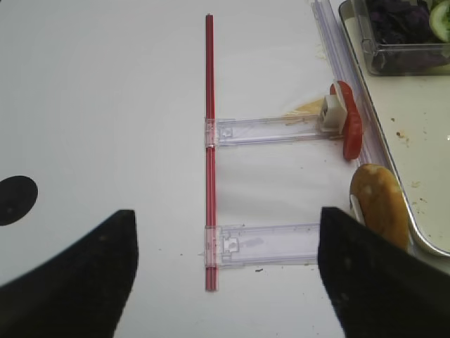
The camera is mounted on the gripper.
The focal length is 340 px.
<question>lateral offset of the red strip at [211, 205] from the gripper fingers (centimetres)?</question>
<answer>Roughly 1.3 cm left.</answer>
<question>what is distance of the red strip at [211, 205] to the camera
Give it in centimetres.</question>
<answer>I'd estimate 35.9 cm.</answer>
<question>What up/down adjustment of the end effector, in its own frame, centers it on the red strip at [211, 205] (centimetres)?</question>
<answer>It's 11.2 cm down.</answer>
